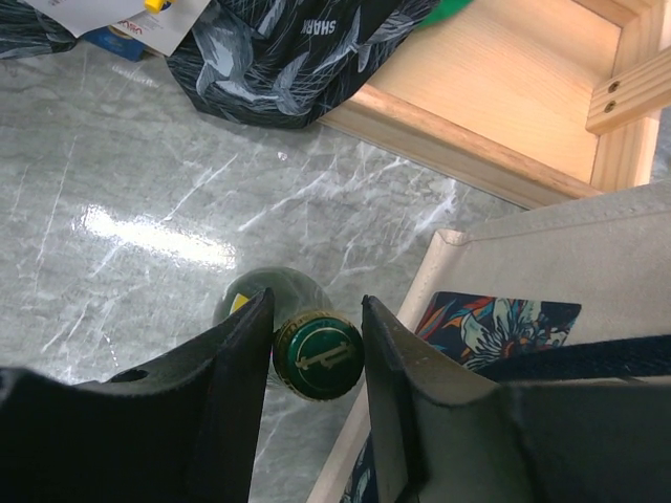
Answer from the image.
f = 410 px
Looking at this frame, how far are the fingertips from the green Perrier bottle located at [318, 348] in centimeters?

2.9 cm

